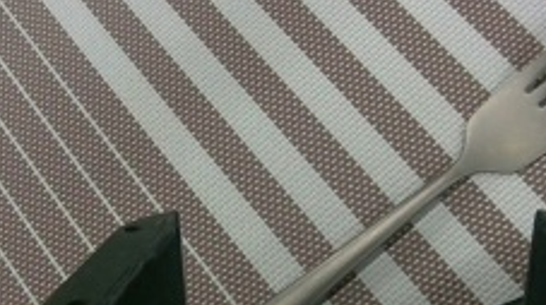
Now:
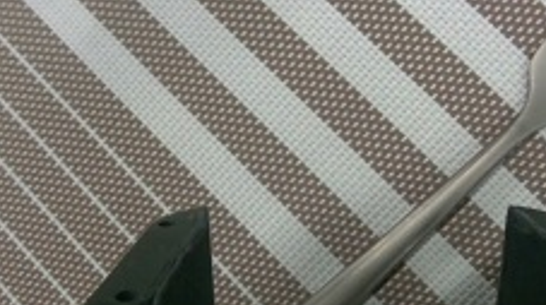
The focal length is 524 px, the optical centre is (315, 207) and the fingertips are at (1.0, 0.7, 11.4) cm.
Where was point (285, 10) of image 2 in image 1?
[279, 67]
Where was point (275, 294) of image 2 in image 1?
[246, 292]
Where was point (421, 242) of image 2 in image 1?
[370, 257]
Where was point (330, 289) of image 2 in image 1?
[292, 291]
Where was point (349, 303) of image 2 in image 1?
out of view
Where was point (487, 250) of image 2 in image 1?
[424, 269]
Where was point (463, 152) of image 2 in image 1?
[410, 188]
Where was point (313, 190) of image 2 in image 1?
[287, 209]
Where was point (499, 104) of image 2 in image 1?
[440, 153]
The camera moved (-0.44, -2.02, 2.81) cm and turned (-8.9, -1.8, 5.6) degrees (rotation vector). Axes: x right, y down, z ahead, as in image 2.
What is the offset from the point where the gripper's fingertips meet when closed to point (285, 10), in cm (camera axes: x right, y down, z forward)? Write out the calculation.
In image 1: (279, 67)
Lens distortion: small
With the camera's turn undone = (279, 67) rotated by (8.9, 1.8, -5.6) degrees = (276, -21)
Shift in y = -21 - 10 = -31 px
Pixels from centre = -21 - 207 = -228 px
Depth = (focal length × move down - pixels from centre × move ahead) / shift = (524 × (-2.02) - (-228) × 2.81) / (-31) = (-1058.48 - (-640.68)) / (-31) = -417.8 / (-31) = 13.5 cm
Right of the camera = (x - centre x) × depth / focal length = (285 - 315) × 13.5 / 524 = -0.8 cm
Down from the camera = (y - centre y) × depth / focal length = (10 - 207) × 13.5 / 524 = -5.1 cm
Offset = (right, down, depth) - fingertips = (-0.8, -5.1, 13.5) - (1.0, 0.7, 11.4) = (-1.8, -5.8, 2.1) cm
Is that point where the fingertips would close? no
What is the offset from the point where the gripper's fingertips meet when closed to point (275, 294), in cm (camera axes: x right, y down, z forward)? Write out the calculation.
In image 1: (246, 292)
Lens distortion: small
With the camera's turn undone = (246, 292) rotated by (8.9, 1.8, -5.6) degrees = (268, 215)
Shift in y = 215 - 294 = -79 px
Pixels from centre = 215 - 207 = 8 px
Depth = (focal length × move down - pixels from centre × move ahead) / shift = (524 × (-2.02) - 8 × 2.81) / (-79) = (-1058.48 - 22.48) / (-79) = -1080.96 / (-79) = 13.7 cm
Right of the camera = (x - centre x) × depth / focal length = (275 - 315) × 13.7 / 524 = -1.0 cm
Down from the camera = (y - centre y) × depth / focal length = (294 - 207) × 13.7 / 524 = 2.3 cm
Offset = (right, down, depth) - fingertips = (-1.0, 2.3, 13.7) - (1.0, 0.7, 11.4) = (-2.0, 1.6, 2.3) cm
Is that point where the fingertips would close? no
